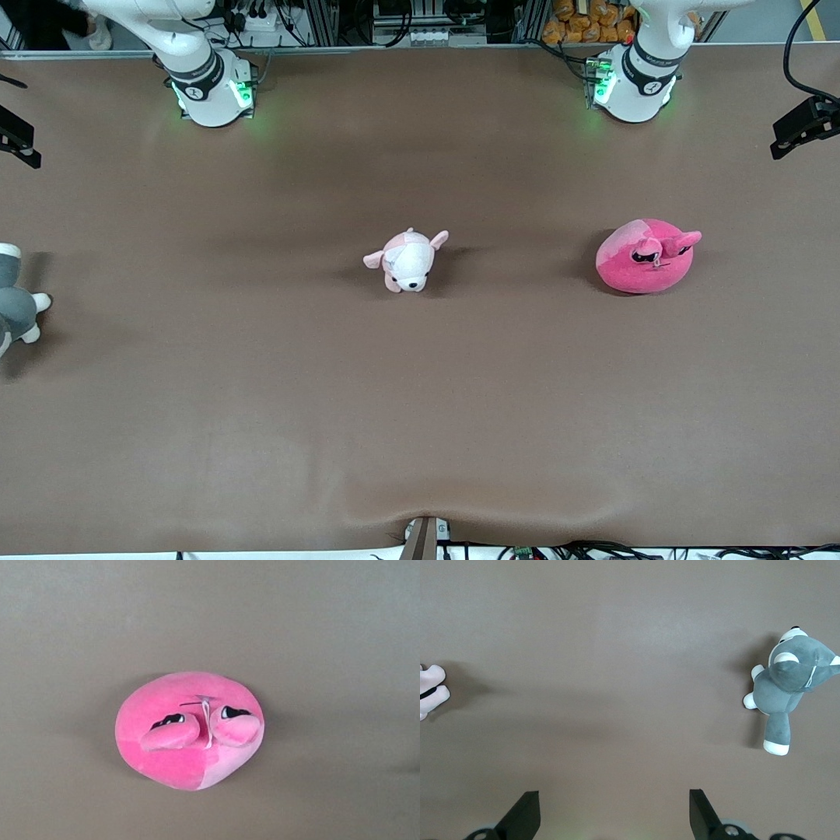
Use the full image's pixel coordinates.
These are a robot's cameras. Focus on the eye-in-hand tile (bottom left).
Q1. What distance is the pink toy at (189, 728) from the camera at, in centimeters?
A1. 43.6 centimeters.

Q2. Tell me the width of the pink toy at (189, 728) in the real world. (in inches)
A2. 7.1 inches.

